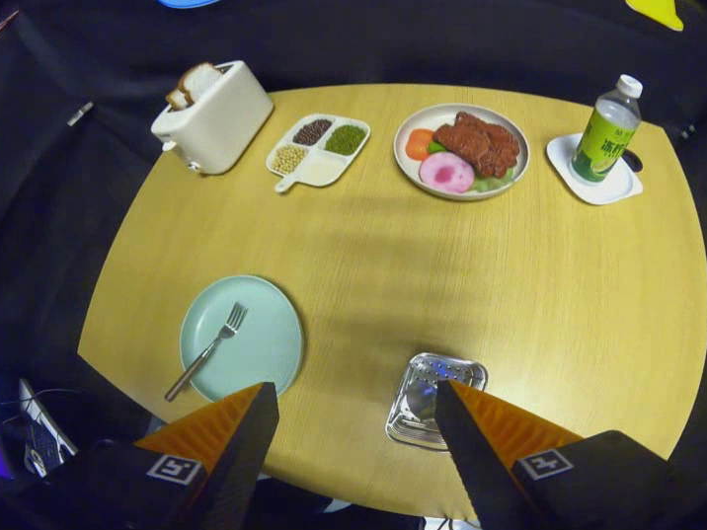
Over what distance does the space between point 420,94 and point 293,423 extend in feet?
2.165

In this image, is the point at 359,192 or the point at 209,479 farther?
the point at 359,192

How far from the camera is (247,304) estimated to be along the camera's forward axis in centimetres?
43.6

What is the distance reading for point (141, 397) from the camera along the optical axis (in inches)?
17.10

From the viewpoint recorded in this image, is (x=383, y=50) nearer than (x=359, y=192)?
No

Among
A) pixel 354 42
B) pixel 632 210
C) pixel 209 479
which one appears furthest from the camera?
pixel 354 42

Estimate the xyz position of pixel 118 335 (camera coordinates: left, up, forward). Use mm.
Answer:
(457, -155, 496)

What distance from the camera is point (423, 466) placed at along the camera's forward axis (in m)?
0.301

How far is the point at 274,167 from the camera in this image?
51.8 centimetres

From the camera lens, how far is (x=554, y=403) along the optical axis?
0.286 m

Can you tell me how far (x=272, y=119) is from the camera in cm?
60.6

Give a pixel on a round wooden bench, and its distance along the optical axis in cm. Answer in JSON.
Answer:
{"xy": [509, 292], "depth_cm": 35.3}

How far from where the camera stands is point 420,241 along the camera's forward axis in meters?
0.411

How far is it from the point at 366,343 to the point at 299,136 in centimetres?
42.3

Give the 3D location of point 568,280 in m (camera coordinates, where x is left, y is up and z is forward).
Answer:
(-0.264, -0.022, 0.335)

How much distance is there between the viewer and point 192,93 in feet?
1.474

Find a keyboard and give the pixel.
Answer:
[44,435]

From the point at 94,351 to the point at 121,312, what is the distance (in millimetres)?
146

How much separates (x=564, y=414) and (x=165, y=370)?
57.5 centimetres
